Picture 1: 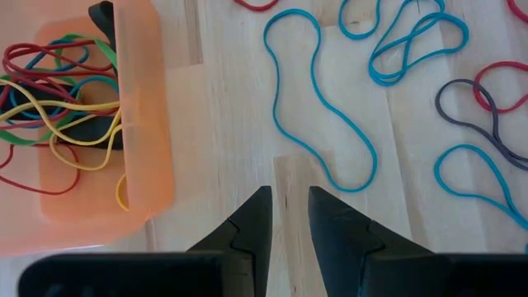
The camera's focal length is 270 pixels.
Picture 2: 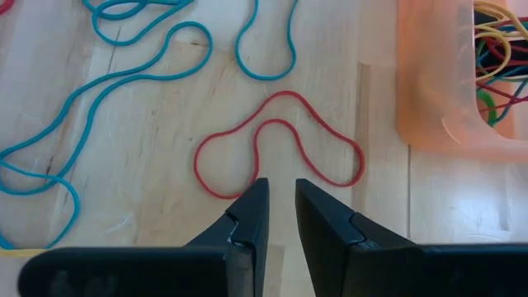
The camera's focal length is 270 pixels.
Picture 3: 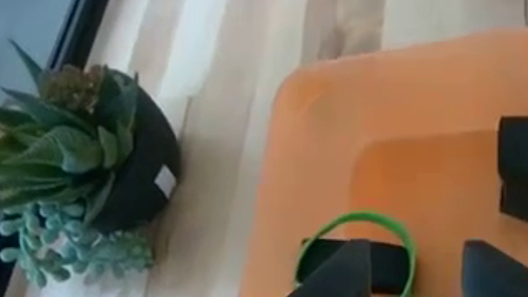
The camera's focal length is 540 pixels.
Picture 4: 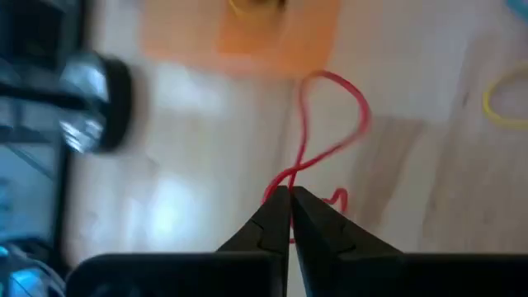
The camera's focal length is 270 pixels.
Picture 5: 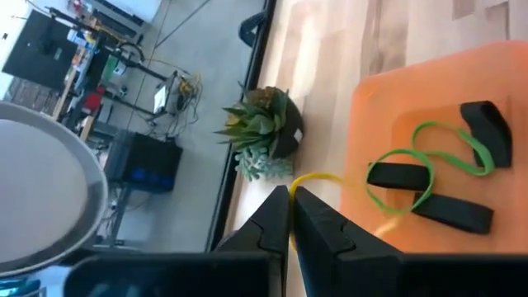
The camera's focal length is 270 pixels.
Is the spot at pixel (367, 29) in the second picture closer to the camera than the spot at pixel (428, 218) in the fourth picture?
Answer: no
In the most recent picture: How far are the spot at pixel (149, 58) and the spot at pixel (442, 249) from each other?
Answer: 4944 mm
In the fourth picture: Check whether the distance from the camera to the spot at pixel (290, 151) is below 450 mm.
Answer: yes
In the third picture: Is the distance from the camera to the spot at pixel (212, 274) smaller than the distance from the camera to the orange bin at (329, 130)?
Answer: no
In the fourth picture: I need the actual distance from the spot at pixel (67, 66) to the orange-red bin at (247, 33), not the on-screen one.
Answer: 284 mm
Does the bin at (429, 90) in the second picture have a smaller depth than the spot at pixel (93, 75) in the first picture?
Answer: yes
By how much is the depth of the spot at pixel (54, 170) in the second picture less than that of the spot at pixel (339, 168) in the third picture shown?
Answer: 139 mm
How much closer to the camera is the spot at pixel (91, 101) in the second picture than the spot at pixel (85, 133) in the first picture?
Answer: 28 mm
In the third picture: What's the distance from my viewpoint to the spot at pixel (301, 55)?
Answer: 354 mm
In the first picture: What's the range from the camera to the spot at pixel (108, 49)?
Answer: 199 mm
